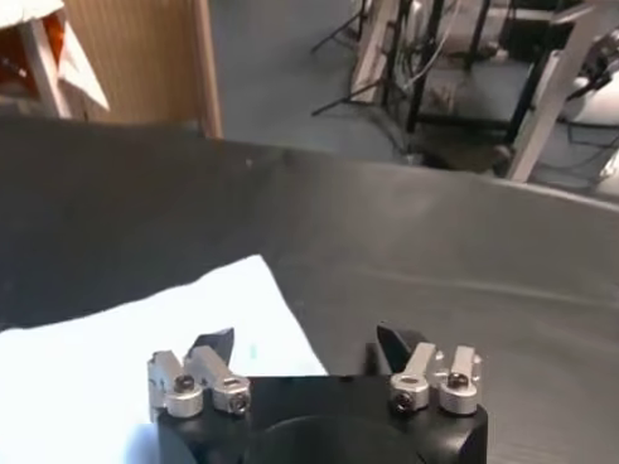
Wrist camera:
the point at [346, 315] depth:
24.3 cm
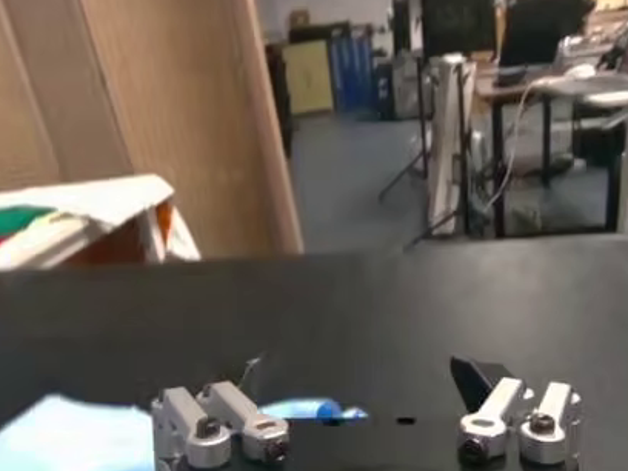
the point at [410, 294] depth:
51.7 cm
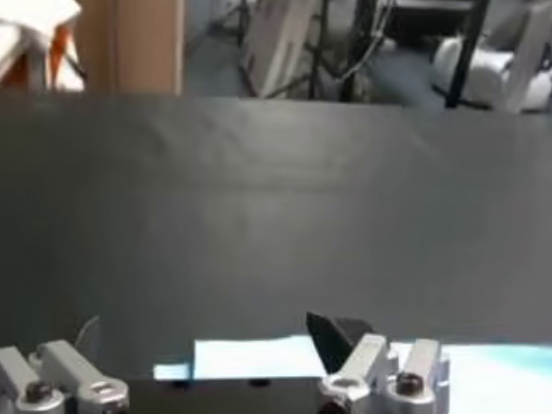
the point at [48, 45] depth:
84.5 cm
